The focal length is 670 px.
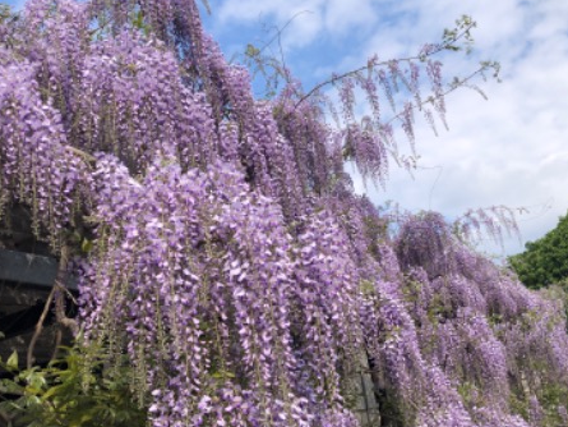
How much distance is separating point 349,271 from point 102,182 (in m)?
1.54

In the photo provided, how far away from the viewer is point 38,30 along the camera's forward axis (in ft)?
14.5

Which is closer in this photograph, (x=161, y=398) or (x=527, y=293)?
(x=161, y=398)

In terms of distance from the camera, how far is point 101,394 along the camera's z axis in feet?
11.4

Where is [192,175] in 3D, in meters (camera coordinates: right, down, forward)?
(-0.48, -0.19, 3.48)

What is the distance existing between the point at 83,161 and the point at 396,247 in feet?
15.3

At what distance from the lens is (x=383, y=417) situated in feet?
23.0

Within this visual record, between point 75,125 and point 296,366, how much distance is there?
1987 millimetres

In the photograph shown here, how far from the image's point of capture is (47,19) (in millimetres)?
4303

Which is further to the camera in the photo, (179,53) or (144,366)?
(179,53)

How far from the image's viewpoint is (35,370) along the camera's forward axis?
3.52 meters

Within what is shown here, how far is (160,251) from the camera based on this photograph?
10.5 feet

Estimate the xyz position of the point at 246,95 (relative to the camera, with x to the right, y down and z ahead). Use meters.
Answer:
(-0.27, -0.88, 5.03)

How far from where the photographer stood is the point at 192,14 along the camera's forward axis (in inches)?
192

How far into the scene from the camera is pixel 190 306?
3204 mm

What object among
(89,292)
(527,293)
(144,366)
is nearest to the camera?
(144,366)

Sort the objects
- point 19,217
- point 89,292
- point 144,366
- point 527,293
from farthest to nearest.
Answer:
point 527,293, point 19,217, point 89,292, point 144,366

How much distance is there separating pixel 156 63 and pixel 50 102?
72 centimetres

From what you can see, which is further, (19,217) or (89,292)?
(19,217)

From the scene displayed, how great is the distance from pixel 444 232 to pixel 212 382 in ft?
17.0

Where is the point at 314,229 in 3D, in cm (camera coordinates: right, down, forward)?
(17, 9, 371)

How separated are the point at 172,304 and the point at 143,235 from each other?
41 centimetres

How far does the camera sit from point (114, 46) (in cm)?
428
